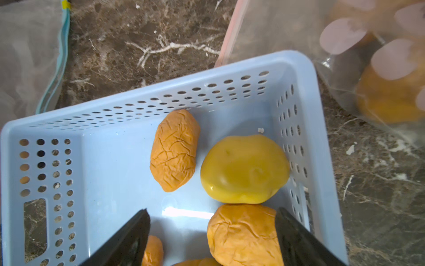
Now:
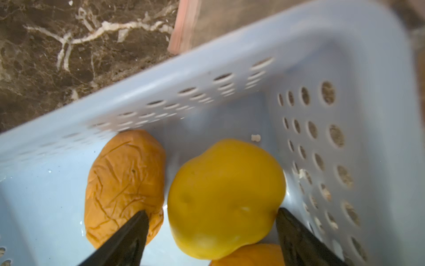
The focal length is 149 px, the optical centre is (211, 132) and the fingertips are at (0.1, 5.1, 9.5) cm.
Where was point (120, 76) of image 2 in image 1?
[174, 73]
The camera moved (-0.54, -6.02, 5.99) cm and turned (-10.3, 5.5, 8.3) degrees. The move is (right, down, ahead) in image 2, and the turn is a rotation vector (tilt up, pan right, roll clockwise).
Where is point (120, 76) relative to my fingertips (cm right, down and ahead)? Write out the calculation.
Match in image 1: (174, 73)
Lens distortion: small, but non-square pixels can throw off triangulation
Depth ≈ 13.6 cm
Right of the camera ≈ -8.3 cm
Down from the camera ≈ -4.8 cm
From the fingertips = (right, down, depth) - fingertips = (-8.3, -4.8, 13.6) - (0.1, 5.1, 9.5) = (-8.4, -9.9, 4.1) cm
Is that point where the fingertips would close? no
